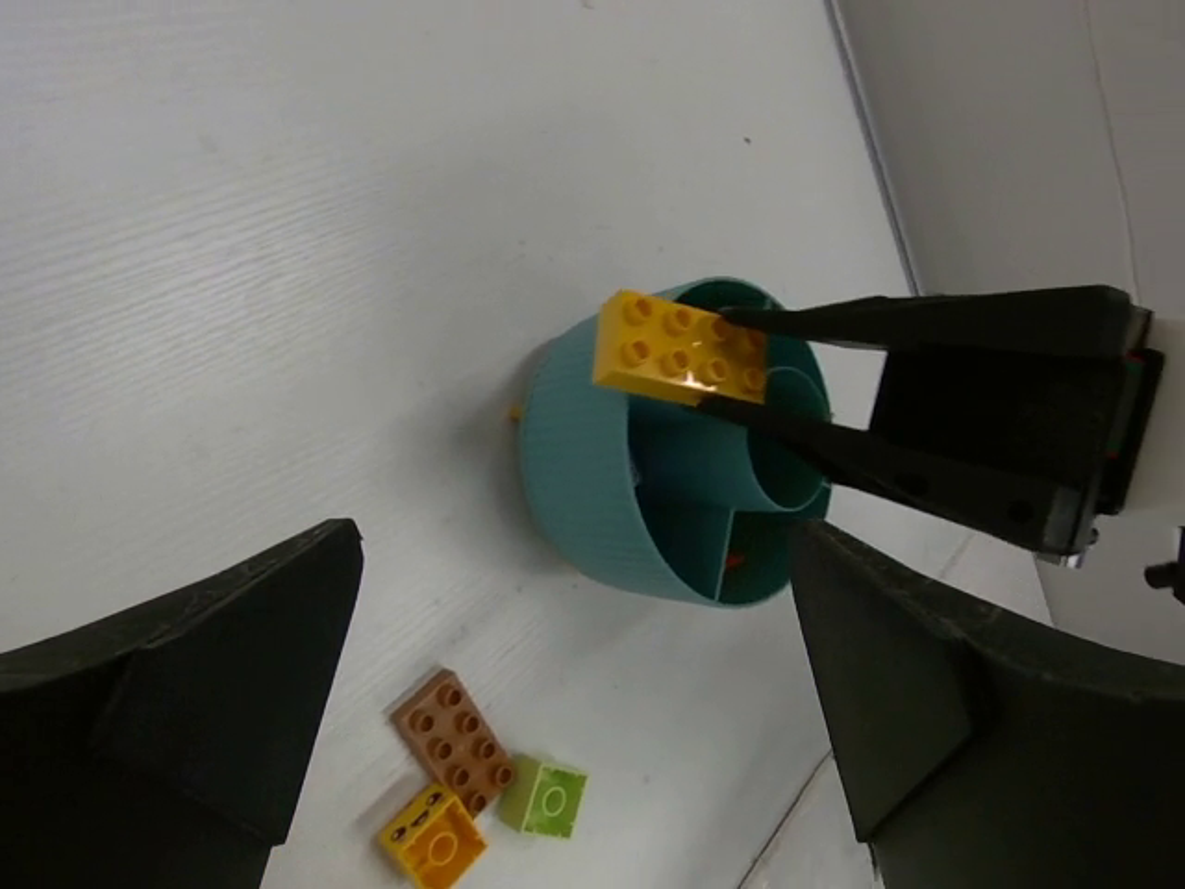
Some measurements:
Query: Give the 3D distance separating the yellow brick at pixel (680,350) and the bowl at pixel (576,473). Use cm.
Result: About 7.6 centimeters
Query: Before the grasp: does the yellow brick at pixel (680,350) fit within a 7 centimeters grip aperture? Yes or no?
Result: Yes
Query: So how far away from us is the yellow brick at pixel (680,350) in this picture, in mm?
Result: About 259 millimeters
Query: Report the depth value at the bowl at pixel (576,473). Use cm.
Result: About 30.7 centimeters
